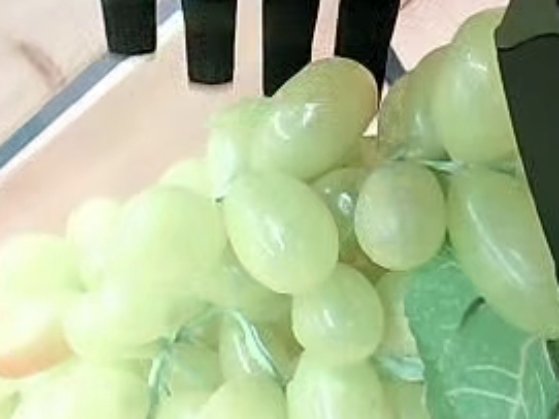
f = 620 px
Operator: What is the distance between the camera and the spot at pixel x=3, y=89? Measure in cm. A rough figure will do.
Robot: 27 centimetres
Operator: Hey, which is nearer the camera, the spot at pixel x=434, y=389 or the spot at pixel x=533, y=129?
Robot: the spot at pixel x=533, y=129
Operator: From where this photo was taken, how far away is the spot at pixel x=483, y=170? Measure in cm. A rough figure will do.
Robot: 10 centimetres
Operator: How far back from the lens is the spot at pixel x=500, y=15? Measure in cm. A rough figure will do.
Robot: 10 centimetres
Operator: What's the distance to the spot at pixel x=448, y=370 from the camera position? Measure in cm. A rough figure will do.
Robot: 10 centimetres
